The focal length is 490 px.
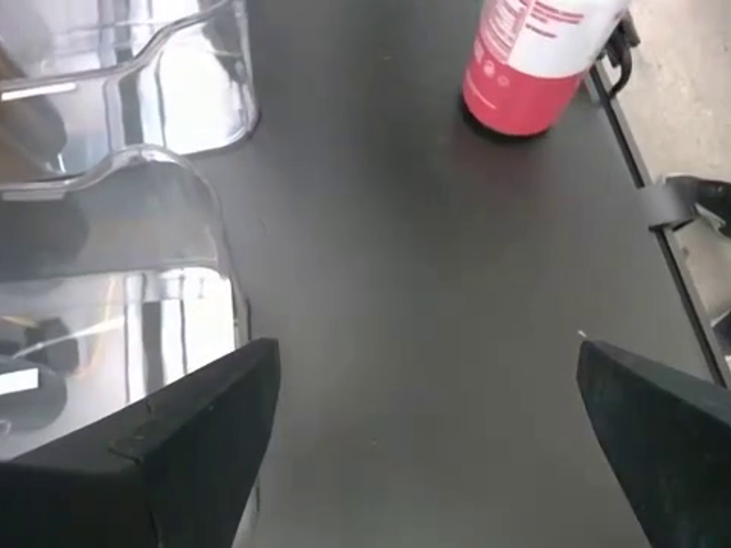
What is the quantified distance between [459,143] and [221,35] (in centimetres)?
17.9

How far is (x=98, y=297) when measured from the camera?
0.921ft

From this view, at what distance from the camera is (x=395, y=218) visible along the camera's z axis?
31.1cm

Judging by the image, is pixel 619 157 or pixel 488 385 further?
pixel 619 157

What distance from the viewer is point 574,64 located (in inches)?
9.76

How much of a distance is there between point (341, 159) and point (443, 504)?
21.5cm

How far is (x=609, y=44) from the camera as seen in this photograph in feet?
1.08

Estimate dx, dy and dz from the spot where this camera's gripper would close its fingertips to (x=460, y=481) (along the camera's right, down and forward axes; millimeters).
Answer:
(36, 93, 155)

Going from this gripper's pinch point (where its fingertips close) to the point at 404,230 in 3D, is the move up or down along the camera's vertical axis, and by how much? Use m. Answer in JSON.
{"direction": "up", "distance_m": 0.047}

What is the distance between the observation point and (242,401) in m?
0.09

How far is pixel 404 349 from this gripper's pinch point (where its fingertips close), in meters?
0.18

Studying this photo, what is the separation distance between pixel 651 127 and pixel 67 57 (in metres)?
1.44

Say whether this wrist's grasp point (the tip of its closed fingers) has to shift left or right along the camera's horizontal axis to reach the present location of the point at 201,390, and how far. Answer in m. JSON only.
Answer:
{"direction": "left", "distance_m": 0.042}

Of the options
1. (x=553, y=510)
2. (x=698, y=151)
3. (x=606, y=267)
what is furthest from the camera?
(x=698, y=151)

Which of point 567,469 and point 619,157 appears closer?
point 567,469

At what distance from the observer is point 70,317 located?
0.906 feet

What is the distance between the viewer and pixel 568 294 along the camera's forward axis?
303mm

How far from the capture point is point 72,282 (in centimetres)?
28.2

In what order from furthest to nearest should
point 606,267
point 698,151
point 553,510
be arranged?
point 698,151 → point 606,267 → point 553,510

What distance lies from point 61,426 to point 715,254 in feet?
4.49

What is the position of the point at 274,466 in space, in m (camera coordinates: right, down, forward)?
(-0.047, 0.101, 0.261)

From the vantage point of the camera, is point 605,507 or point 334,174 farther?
point 334,174

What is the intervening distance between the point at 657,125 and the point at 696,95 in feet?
0.61

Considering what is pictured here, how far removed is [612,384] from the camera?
9.4 centimetres

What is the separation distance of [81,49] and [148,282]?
0.558ft

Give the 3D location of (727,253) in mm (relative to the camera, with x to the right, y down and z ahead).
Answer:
(897, -51, 1165)

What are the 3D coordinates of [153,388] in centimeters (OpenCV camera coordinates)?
(-11.3, 6.1, 26.7)
